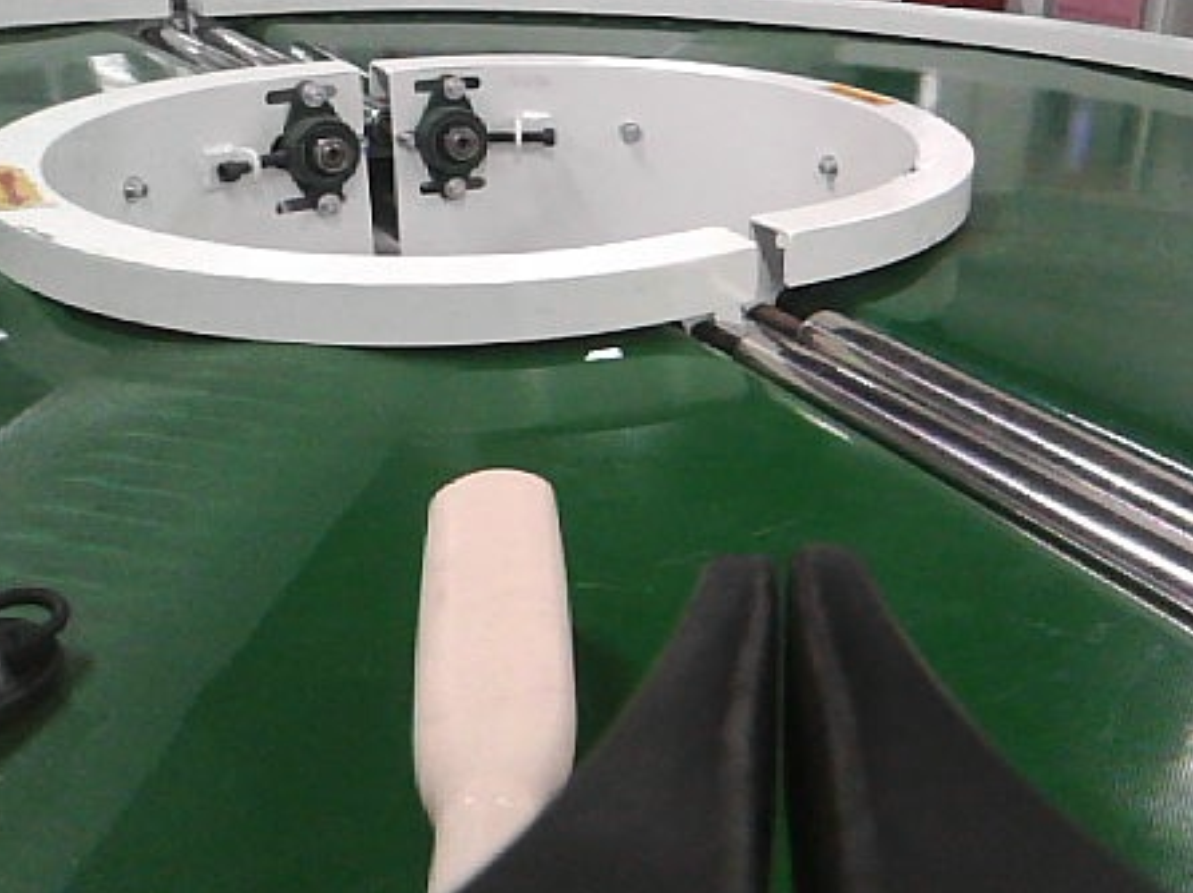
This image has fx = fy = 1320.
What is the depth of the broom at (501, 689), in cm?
32.6
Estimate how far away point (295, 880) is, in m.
0.33
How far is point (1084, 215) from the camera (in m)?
0.95
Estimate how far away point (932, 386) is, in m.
0.64
